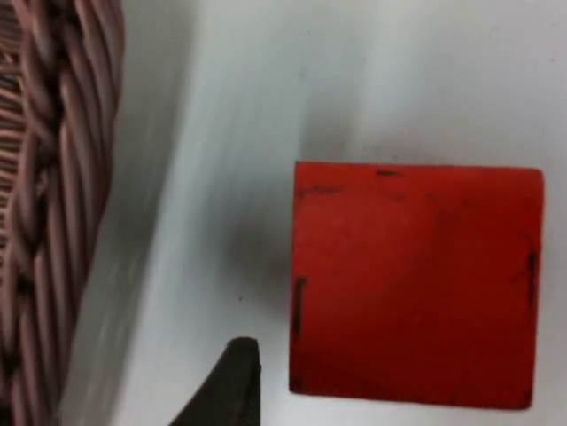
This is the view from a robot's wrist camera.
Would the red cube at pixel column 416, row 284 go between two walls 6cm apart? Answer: Yes
